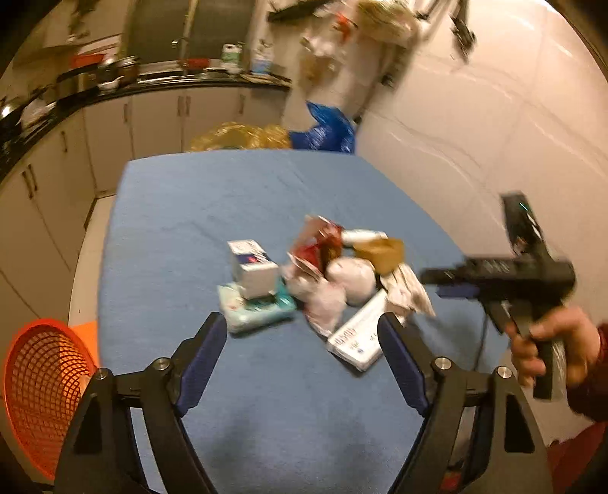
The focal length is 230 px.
Q: Find a small white box and give the pixel.
A: (252, 268)
Q: How far off is the blue-covered table located at (213, 205) from the point at (250, 450)?
A: 35.4 centimeters
